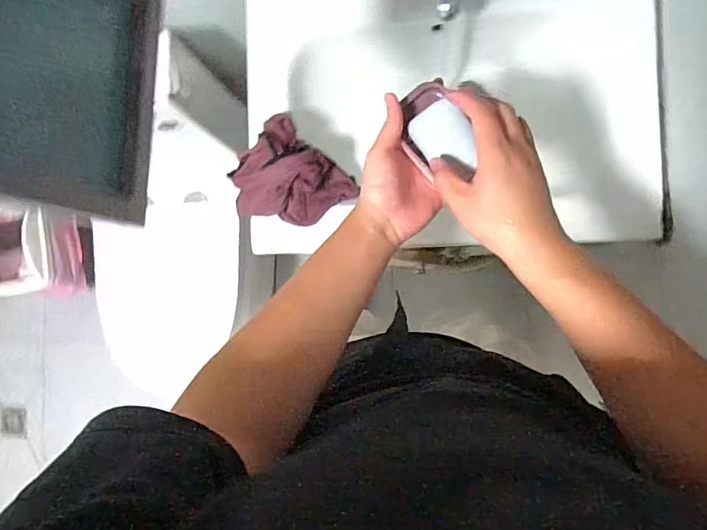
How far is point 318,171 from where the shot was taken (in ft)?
2.382

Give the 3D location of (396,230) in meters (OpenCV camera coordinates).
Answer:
(0.044, -0.035, 0.490)

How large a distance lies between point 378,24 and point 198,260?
704 mm

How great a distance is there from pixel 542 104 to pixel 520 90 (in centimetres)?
4.3

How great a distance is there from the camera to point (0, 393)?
59.05 inches

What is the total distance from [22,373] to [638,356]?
5.720 ft

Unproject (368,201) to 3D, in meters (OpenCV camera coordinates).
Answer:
(0.014, -0.064, 0.487)

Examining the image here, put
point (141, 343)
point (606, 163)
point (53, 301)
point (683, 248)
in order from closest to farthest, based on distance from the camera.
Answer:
point (683, 248) < point (606, 163) < point (141, 343) < point (53, 301)

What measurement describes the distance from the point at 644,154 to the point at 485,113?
38.5 cm

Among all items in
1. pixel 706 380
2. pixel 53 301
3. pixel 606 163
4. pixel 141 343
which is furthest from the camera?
pixel 53 301

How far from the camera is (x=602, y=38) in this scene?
697 millimetres

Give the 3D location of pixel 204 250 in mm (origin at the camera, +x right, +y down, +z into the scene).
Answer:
(-372, -37, 1184)

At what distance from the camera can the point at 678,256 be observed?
2.159ft

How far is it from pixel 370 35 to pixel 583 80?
33.1 centimetres

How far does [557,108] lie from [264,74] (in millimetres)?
462

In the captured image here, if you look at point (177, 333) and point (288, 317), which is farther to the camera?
point (177, 333)

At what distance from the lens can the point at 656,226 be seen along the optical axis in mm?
685

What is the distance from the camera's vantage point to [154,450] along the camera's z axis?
29.0 centimetres

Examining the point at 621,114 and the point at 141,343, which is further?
the point at 141,343

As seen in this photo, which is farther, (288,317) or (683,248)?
(683,248)

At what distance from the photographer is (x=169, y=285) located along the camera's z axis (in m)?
1.192

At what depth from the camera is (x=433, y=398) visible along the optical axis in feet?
1.398

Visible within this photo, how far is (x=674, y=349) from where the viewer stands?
365mm
